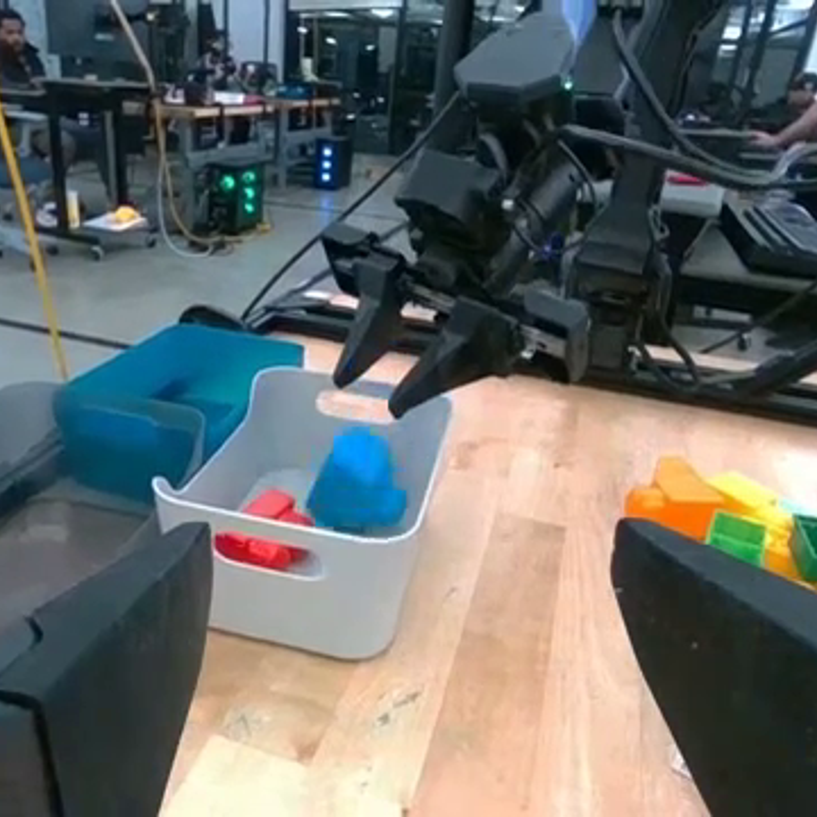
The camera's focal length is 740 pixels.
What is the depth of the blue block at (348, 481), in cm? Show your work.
Actual span: about 5.2 cm
Opposite edges: (314, 481), (398, 481)
Apparent span = 398 - 314 = 84 px
Depth = focal length * actual span / apparent span = 740 * 5.2 / 84 = 45.8 cm
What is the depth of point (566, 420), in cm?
67.7
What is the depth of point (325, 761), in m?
0.33
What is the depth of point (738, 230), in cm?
110.4
